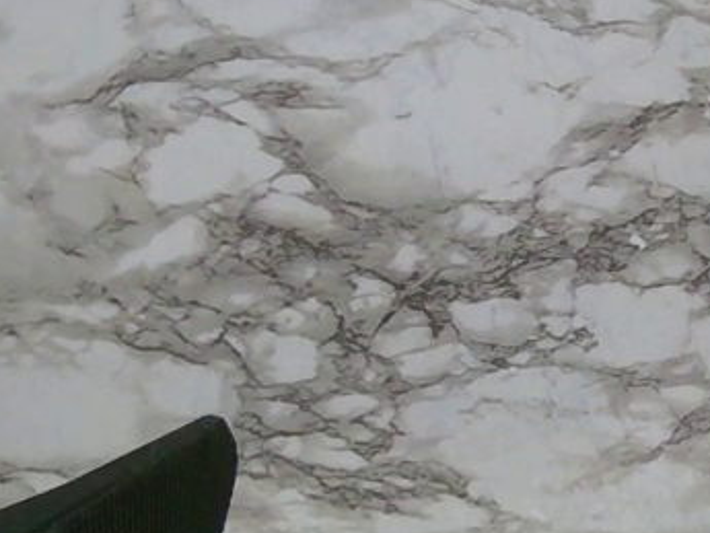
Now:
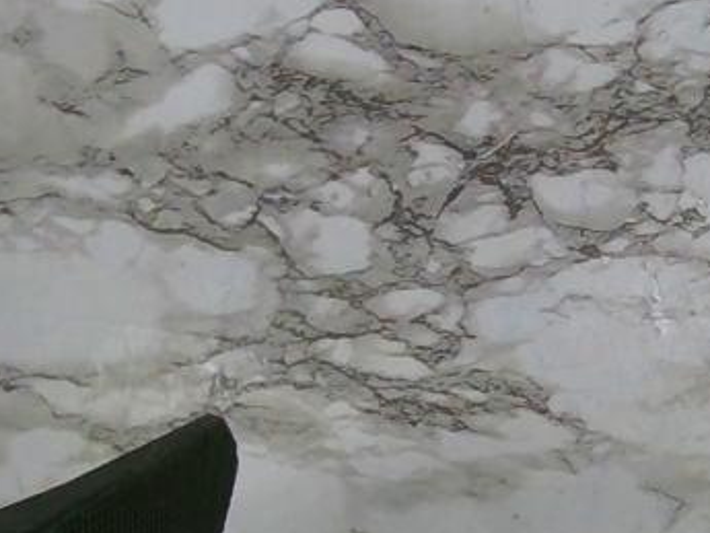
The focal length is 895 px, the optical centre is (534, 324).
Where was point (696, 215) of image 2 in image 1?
[586, 333]
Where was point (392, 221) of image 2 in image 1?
[335, 339]
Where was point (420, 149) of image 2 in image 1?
[359, 282]
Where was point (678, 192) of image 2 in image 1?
[570, 315]
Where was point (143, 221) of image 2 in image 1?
[127, 340]
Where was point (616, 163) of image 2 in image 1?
[519, 292]
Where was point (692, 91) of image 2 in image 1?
[579, 236]
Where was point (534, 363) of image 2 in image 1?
[454, 455]
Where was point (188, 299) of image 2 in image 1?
[163, 404]
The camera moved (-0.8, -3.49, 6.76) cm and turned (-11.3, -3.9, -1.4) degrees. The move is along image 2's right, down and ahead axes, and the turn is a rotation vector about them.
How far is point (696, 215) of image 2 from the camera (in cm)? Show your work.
Match in image 1: (586, 333)
Lens distortion: small
Without the rotation = (586, 333) rotated by (11.3, 3.9, 1.4) degrees = (651, 156)
Disparity in y = 156 - 215 = -59 px
Pixels from centre = 156 - 324 = -168 px
Depth = (focal length * move down - pixels from centre * move ahead) / disparity = (895 * (-3.49) - (-168) * 6.76) / (-59) = (-3123.55 - (-1135.68)) / (-59) = -1987.87 / (-59) = 33.7 cm
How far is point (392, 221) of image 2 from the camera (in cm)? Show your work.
Match in image 1: (335, 339)
Lens distortion: small
Without the rotation = (335, 339) rotated by (11.3, 3.9, 1.4) degrees = (397, 157)
Disparity in y = 157 - 221 = -64 px
Pixels from centre = 157 - 324 = -167 px
Depth = (focal length * move down - pixels from centre * move ahead) / disparity = (895 * (-3.49) - (-167) * 6.76) / (-64) = (-3123.55 - (-1128.92)) / (-64) = -1994.63 / (-64) = 31.2 cm
